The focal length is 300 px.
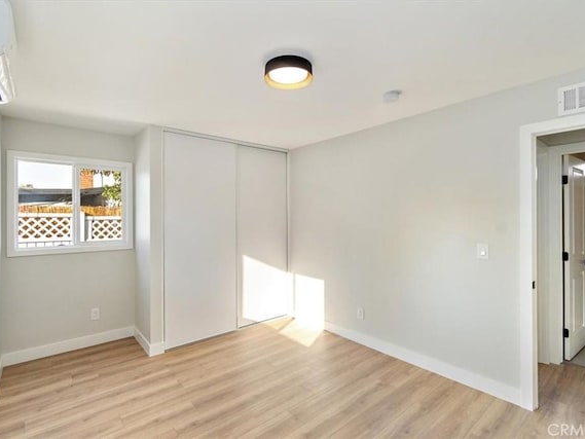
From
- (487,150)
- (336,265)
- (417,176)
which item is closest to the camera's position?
(487,150)

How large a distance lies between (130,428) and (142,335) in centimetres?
150

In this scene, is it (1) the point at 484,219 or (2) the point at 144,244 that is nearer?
(1) the point at 484,219

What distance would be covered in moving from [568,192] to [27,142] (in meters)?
5.58

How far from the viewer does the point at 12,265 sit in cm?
308

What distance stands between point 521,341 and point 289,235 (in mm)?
2913

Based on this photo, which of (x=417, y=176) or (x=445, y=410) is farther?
(x=417, y=176)

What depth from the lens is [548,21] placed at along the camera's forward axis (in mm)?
1613

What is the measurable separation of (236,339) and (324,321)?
116 centimetres

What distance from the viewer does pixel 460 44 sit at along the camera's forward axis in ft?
5.94

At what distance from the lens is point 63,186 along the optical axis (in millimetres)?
3390

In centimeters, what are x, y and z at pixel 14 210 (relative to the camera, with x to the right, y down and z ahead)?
(-282, -9, 308)

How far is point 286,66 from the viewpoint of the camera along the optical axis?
1872 mm

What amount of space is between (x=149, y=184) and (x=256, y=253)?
162cm

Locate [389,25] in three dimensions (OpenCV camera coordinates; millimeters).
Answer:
(515, -1036, 1629)

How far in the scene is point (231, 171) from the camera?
3.93m

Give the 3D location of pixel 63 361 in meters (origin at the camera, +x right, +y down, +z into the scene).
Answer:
(-2.37, 1.47, 3.14)

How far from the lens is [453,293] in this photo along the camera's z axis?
2801mm

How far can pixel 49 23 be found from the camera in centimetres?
158

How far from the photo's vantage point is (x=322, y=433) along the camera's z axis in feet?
6.88

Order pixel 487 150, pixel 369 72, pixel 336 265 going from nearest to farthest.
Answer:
pixel 369 72 → pixel 487 150 → pixel 336 265

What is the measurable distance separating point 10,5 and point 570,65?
10.7ft

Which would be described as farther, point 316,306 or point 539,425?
point 316,306
